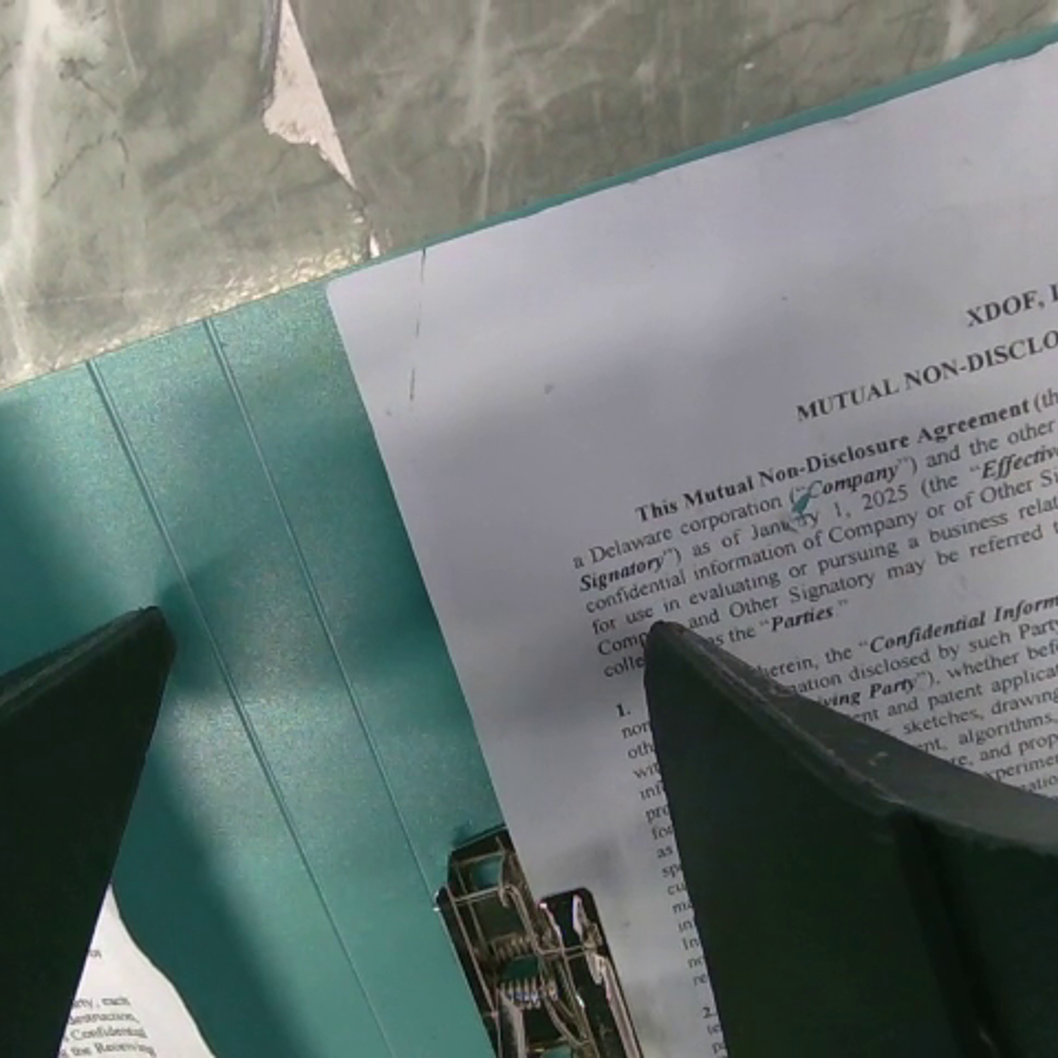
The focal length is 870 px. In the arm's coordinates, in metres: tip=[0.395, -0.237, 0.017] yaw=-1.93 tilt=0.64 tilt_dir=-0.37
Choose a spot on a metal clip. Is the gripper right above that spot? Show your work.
Metal clip: at (534, 957)
Going straight down, the gripper lands at: (401, 633)
Offset right in the image ≈ 0.025 m
Offset up in the image ≈ -0.066 m
Image right, in the arm's axes = (cos(yaw), sin(yaw)) = (cos(-1.93), sin(-1.93)) = (-0.352, -0.936)
Image up, in the arm's axes = (-sin(yaw), cos(yaw)) = (0.936, -0.352)
Move = offset right · image right + offset up · image up = 0.025 · (-0.352, -0.936) + (-0.066) · (0.936, -0.352) = (-0.071, 0.000) m
New position = tip + move = (0.395, -0.237) + (-0.071, 0.000) = (0.324, -0.237) m
Distance to move = √((-0.071)² + 0.000²) = 0.071 m
Lined up (within 0.02 m)? 0.071 ≥ 0.02, so no
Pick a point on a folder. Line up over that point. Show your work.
Folder: at (190, 474)
Going straight down, the gripper lands at: (401, 633)
Offset right in the image ≈ -0.036 m
Offset up in the image ≈ 0.027 m
Image right, in the arm's axes = (cos(yaw), sin(yaw)) = (cos(-1.93), sin(-1.93)) = (-0.352, -0.936)
Image up, in the arm's axes = (-sin(yaw), cos(yaw)) = (0.936, -0.352)
Move = offset right · image right + offset up · image up = -0.036 · (-0.352, -0.936) + 0.027 · (0.936, -0.352) = (0.038, 0.024) m
New position = tip + move = (0.395, -0.237) + (0.038, 0.024) = (0.433, -0.213) m
Distance to move = √(0.038² + 0.024²) = 0.045 m
Already lined up (within 0.02 m)? 0.045 ≥ 0.02, so no
